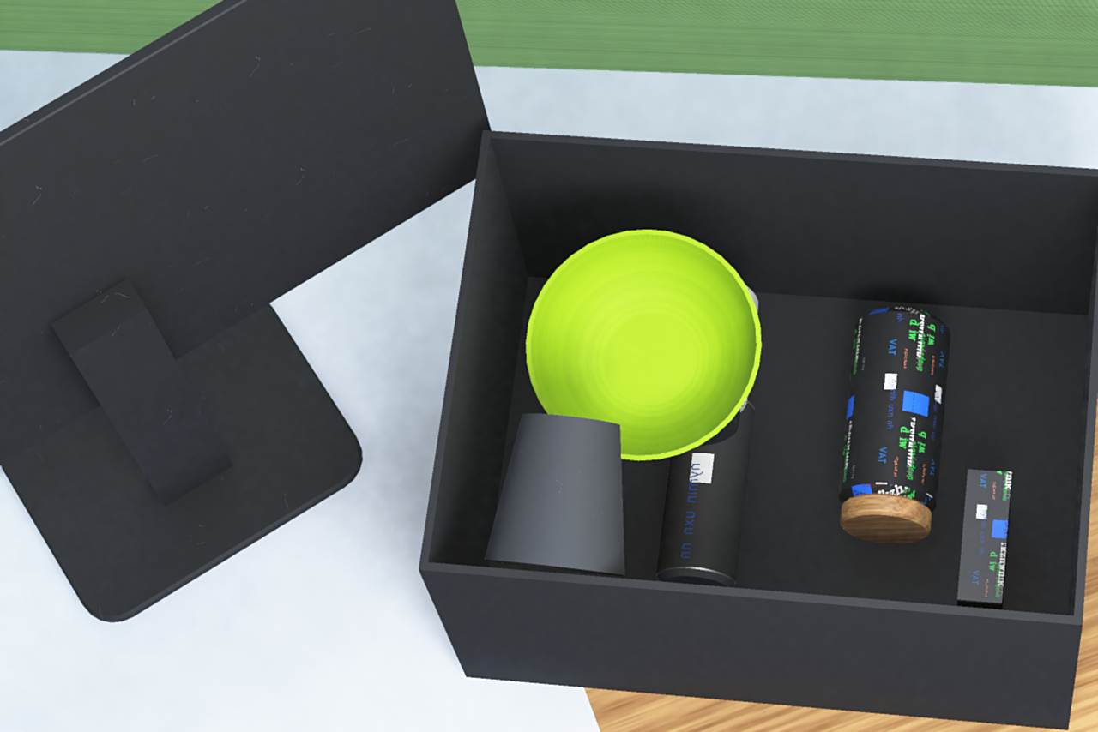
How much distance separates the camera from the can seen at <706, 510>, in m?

2.15

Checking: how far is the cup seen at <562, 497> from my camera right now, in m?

1.97

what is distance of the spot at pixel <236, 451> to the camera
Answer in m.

2.25

